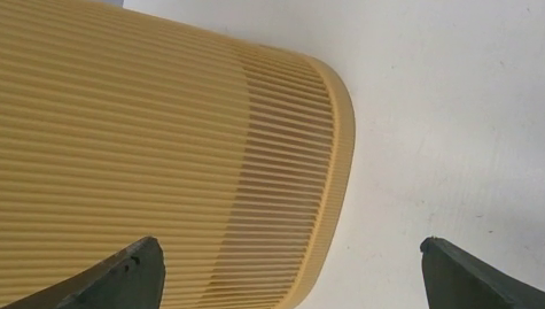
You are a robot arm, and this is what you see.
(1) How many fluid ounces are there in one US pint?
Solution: There are 16 US fluid ounces in one US pint.
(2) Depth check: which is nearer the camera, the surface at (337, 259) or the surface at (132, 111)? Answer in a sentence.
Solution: The closer one is the surface at (132, 111).
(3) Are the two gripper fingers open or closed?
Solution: Open
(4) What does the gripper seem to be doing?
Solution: Approaching a ribbed object
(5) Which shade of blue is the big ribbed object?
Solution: Tan
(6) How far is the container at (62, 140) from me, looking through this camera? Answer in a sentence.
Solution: The depth is 25.8cm.
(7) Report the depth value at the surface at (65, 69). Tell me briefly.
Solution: Around 26.1cm.
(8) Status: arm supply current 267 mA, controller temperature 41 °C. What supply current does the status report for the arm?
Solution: The arm supply current is 267 mA.
